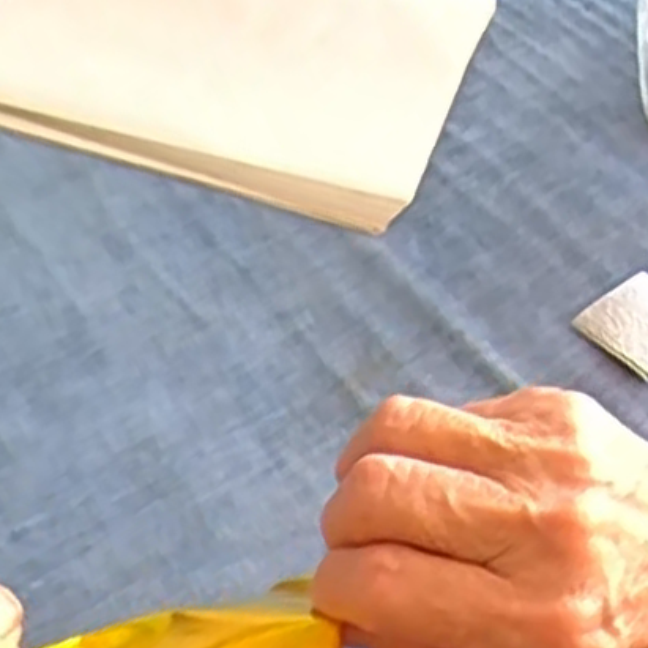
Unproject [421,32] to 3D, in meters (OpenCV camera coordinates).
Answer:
(0.053, -0.157, 0.574)

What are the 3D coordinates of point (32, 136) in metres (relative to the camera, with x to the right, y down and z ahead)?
(-0.138, -0.089, 0.510)

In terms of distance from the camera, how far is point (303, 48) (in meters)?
0.568

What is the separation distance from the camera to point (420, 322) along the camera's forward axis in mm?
439

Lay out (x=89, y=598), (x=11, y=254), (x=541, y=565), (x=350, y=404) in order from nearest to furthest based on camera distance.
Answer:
1. (x=541, y=565)
2. (x=89, y=598)
3. (x=350, y=404)
4. (x=11, y=254)

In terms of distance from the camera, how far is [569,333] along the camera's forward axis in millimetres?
431

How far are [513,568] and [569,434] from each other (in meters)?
0.037

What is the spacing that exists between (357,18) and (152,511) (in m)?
0.322

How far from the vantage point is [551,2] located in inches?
23.65

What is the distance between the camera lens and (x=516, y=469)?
254 millimetres

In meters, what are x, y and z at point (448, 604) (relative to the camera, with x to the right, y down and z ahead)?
(0.029, 0.064, 0.242)

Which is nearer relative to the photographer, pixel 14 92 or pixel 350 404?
pixel 350 404

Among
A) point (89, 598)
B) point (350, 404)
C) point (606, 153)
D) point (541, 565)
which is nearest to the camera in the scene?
point (541, 565)

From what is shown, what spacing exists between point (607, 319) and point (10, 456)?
0.783ft

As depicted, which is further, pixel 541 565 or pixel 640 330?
pixel 640 330

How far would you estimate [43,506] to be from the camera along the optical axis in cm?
37.5

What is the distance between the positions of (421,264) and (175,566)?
173 mm

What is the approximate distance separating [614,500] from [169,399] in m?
0.204

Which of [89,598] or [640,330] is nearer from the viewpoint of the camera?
[89,598]

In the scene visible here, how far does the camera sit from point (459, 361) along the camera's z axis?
42.5cm

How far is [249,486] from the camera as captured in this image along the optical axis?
38.6 centimetres

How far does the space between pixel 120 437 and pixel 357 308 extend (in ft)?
0.370

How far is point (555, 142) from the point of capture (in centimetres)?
52.0
